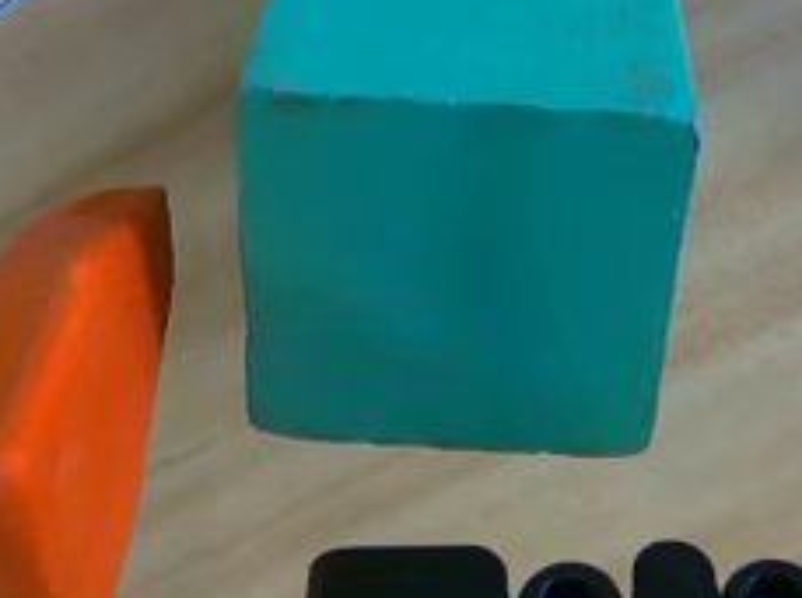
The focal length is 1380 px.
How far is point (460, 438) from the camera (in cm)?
13.7
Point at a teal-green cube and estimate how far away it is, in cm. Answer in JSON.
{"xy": [471, 103], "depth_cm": 11.7}
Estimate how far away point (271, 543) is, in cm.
20.5
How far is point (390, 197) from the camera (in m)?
0.12
